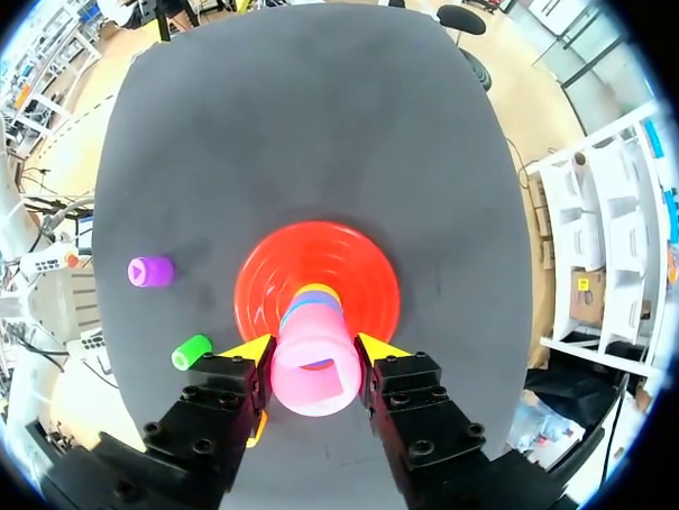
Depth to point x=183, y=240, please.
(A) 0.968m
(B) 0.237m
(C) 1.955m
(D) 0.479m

B

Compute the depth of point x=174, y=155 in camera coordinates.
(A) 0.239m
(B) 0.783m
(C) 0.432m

A

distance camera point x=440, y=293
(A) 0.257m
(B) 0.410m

A

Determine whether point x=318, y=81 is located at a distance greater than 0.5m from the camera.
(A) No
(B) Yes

A

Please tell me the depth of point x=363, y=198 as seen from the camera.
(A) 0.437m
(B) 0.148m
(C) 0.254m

C

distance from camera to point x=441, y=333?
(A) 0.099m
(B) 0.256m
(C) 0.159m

B

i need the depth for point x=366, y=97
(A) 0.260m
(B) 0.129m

A

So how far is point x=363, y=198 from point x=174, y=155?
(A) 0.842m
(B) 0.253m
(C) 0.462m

B

